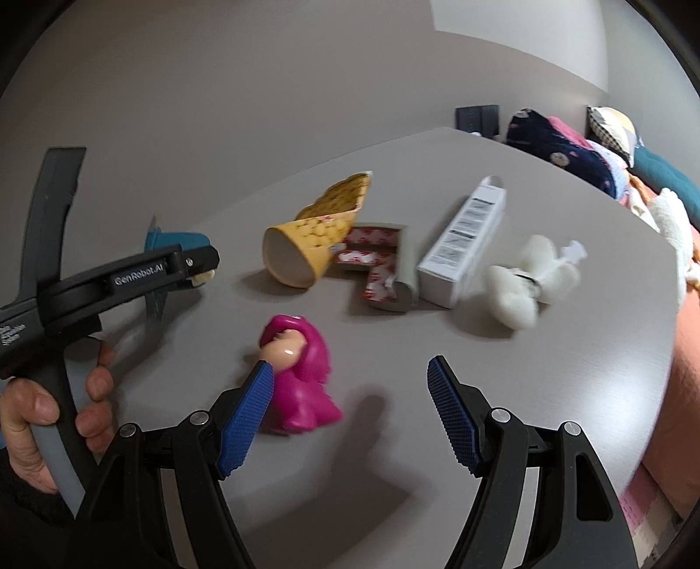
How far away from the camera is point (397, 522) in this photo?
0.306ft

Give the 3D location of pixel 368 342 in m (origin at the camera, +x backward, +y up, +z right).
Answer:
(-0.165, -0.030, 0.011)

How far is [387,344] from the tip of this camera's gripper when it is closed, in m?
0.04

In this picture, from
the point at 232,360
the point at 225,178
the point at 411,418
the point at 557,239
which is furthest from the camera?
the point at 225,178

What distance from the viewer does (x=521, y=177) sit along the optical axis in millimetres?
277

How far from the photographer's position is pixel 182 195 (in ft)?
0.97

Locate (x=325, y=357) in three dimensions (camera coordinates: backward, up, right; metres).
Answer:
(-0.138, -0.033, -0.013)

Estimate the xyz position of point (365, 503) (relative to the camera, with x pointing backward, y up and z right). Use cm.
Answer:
(-10.3, -10.2, 0.7)

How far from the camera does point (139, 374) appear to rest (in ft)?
0.57

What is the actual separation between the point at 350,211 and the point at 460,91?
495mm

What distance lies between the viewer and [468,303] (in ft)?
0.56

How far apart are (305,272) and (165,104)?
0.959 feet

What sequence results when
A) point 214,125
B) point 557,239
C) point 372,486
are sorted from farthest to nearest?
point 214,125, point 557,239, point 372,486

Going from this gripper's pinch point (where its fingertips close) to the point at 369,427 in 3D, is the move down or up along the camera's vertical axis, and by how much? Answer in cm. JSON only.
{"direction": "down", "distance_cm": 3.4}

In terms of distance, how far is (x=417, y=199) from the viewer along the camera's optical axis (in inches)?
10.45

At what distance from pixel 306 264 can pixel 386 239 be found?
0.06m

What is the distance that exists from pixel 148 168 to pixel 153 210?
6.1cm

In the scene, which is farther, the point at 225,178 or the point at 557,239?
the point at 225,178

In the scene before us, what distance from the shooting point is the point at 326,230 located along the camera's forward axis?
0.17 meters

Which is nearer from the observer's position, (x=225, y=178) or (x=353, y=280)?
(x=353, y=280)

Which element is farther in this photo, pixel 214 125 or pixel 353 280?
pixel 214 125

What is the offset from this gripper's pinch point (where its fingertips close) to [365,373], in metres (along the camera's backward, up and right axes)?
(-0.022, -0.009, 0.008)

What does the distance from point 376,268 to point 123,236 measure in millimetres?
352

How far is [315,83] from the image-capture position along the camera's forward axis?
0.957 feet

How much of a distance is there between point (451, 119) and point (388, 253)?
0.46 meters

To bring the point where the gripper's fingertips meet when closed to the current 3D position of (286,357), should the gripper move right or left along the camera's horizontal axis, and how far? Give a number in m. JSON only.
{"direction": "left", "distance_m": 0.032}

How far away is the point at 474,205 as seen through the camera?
19.8 cm
